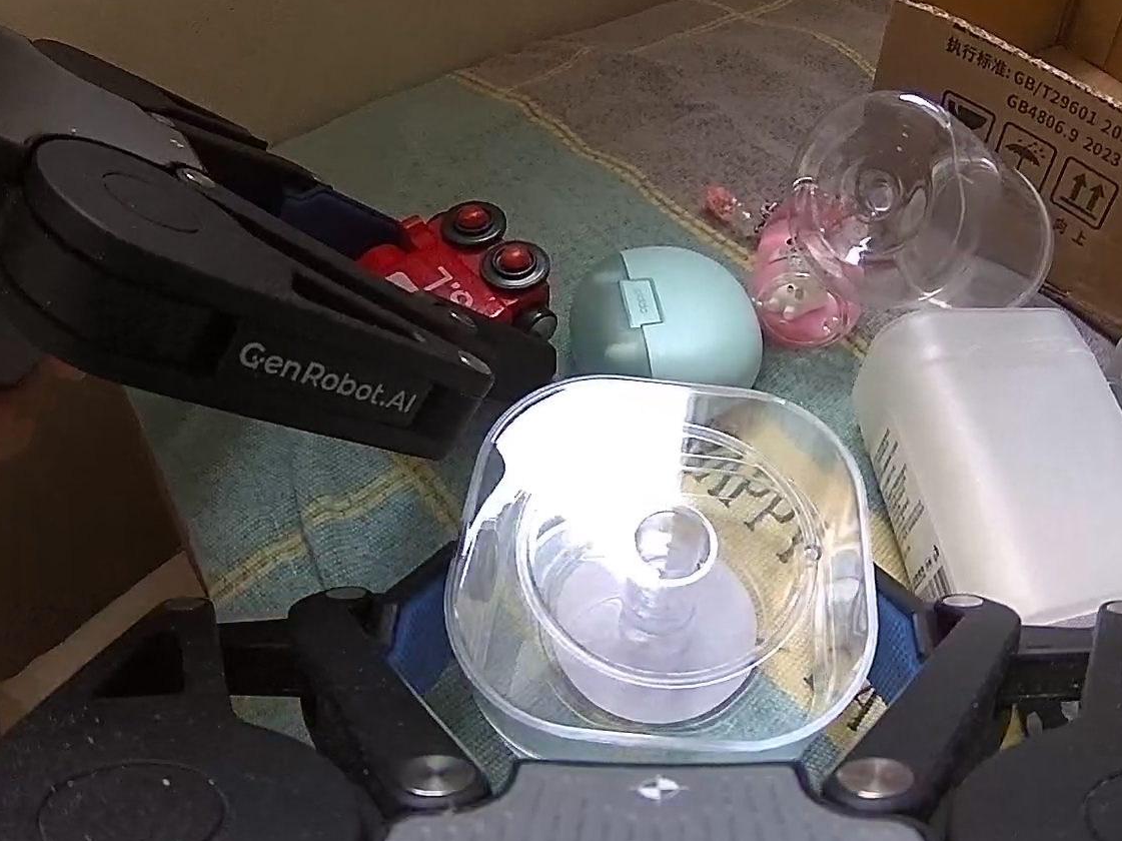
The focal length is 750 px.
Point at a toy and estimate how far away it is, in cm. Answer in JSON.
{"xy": [652, 312], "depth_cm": 19.2}
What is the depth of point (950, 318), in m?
0.169
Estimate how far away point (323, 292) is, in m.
0.111
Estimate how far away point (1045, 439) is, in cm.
15.0
